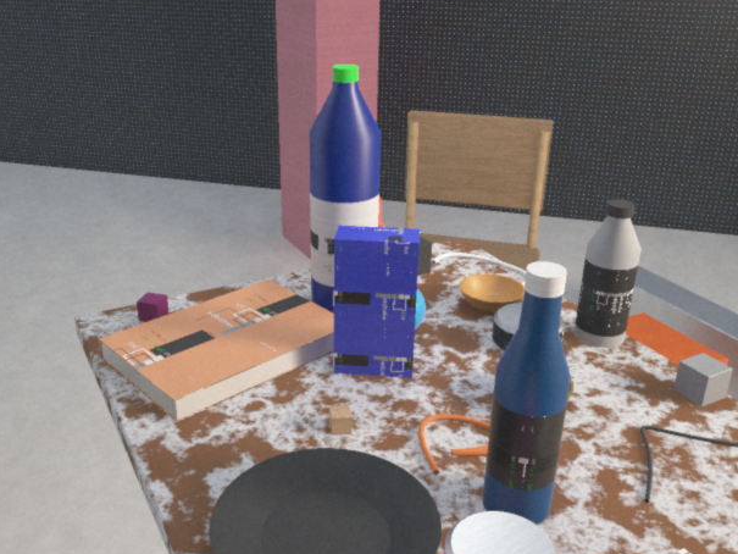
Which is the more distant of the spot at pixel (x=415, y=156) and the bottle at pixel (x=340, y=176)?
the spot at pixel (x=415, y=156)
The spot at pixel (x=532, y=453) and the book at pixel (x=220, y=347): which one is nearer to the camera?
the spot at pixel (x=532, y=453)
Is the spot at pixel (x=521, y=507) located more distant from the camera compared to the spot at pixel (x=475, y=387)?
nope
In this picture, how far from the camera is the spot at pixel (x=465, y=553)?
50.8 cm
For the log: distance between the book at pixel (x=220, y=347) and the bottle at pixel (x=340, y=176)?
25.1 cm
